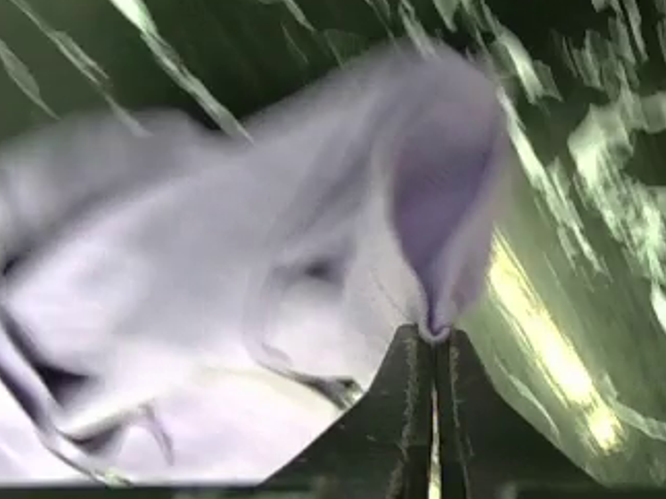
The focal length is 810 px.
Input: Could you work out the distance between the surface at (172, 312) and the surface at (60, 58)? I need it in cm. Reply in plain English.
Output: A string stretched from the surface at (172, 312) to the surface at (60, 58) would measure 12.4 centimetres.
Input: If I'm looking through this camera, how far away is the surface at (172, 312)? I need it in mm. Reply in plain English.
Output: The surface at (172, 312) is at a depth of 321 millimetres.
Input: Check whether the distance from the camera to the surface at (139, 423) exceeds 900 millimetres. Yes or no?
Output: No.
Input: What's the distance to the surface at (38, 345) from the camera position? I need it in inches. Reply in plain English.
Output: The camera sees the surface at (38, 345) at a depth of 14.1 inches.
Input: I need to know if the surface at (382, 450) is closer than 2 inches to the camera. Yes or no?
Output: No.
